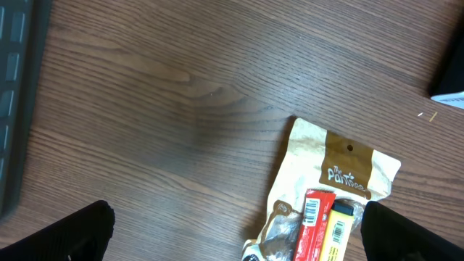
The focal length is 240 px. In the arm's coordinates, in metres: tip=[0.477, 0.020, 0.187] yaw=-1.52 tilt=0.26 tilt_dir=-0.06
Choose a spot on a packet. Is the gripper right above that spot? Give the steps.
Packet: at (330, 164)
Where the gripper would land: (227, 127)
Gap right in the picture ~ 0.116 m
Gap up in the picture ~ -0.035 m
Picture right, in the arm's axes = (cos(yaw), sin(yaw)) = (cos(-1.52), sin(-1.52)) = (0.051, -0.999)
Picture up, in the arm's axes = (-sin(yaw), cos(yaw)) = (0.999, 0.051)
Move = gap right * picture right + gap up * picture up = 0.116 * (0.051, -0.999) + (-0.035) * (0.999, 0.051) = (-0.029, -0.118) m
Target = tip + move = (0.477, 0.020) + (-0.029, -0.118) = (0.448, -0.098) m
Length of the move = sqrt((-0.029)**2 + (-0.118)**2) = 0.122 m
Lined up (within 0.02 m)? 0.122 >= 0.02, so no
